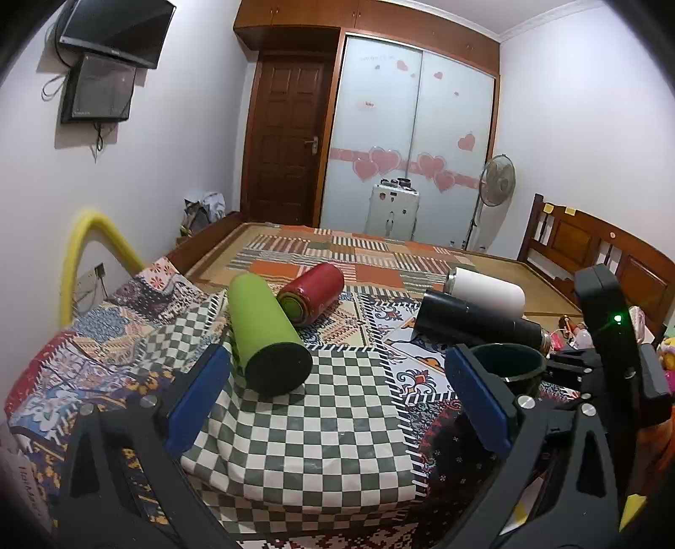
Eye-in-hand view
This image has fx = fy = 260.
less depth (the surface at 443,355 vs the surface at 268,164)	surface at 443,355
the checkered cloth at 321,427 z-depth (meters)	0.20
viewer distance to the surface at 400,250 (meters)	1.31
